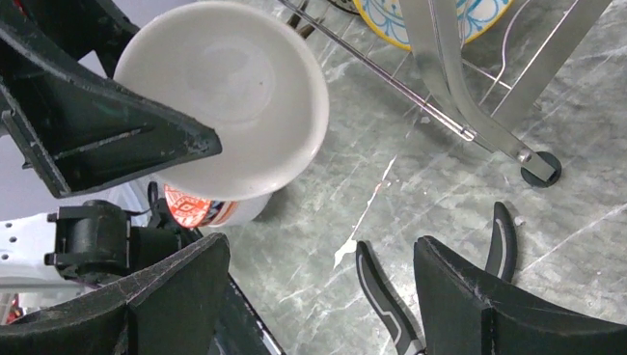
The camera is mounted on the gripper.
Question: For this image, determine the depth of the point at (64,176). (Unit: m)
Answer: 0.213 m

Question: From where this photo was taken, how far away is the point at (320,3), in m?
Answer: 0.469 m

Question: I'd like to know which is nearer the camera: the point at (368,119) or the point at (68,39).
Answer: the point at (68,39)

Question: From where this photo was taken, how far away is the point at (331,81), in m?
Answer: 0.432 m

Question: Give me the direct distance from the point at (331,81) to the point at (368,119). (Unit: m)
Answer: 0.072 m

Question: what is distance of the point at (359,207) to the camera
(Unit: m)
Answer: 0.372 m

